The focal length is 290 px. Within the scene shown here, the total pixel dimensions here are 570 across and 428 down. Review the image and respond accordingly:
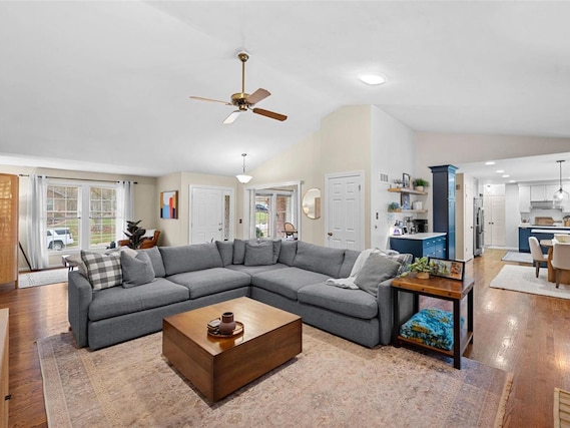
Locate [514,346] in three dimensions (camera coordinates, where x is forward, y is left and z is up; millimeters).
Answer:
(2748, -2237, -1287)

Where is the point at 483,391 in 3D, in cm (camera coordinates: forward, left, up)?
(206, -145, -129)

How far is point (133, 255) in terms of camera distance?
11.6 feet

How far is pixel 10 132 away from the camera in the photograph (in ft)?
14.6

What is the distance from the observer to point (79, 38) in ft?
9.72

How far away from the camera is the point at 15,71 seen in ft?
11.0

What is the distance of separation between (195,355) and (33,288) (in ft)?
15.0

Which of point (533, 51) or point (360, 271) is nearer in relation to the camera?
point (533, 51)

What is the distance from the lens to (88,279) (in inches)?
122

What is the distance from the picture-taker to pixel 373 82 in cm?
354

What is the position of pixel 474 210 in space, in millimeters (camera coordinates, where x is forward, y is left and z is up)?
(8222, -5494, 87)

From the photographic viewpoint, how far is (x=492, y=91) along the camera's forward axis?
3155mm

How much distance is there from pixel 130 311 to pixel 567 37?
426 centimetres

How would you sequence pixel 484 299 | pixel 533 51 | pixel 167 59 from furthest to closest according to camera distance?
pixel 484 299, pixel 167 59, pixel 533 51

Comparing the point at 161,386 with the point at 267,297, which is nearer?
the point at 161,386

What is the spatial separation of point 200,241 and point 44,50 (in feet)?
16.8

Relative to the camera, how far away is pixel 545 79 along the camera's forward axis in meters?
2.67

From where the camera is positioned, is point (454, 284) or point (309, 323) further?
point (309, 323)

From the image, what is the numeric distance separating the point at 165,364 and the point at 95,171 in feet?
21.3

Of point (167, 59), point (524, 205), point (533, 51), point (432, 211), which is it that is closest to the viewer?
point (533, 51)

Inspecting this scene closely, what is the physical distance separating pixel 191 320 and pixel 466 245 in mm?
7244

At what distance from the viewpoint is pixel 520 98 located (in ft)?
10.6

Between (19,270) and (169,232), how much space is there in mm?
3046
